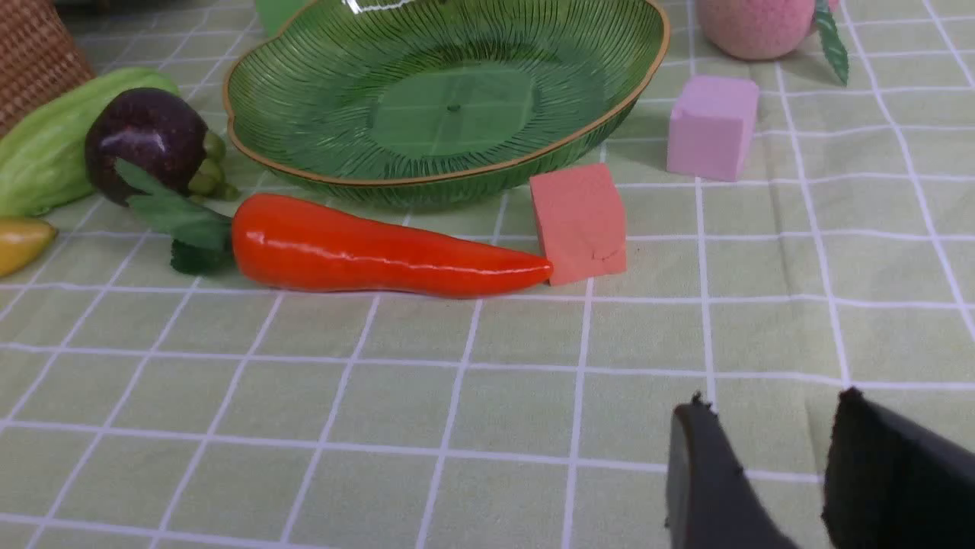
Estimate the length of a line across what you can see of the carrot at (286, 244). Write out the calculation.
Actual size: about 17.4 cm
Edge pixels: (134, 212), (505, 292)
Apparent size = sqrt((505 - 134)^2 + (292 - 212)^2) = 380 px
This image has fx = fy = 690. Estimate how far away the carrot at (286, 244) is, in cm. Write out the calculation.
Depth = focal length * actual size / apparent size = 690 * 17.4 / 380 = 31.6 cm
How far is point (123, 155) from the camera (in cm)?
34.5
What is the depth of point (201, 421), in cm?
28.2
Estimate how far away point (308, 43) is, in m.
0.454
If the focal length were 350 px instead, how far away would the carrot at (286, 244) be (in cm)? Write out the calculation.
Depth = focal length * actual size / apparent size = 350 * 17.4 / 380 = 16.0 cm
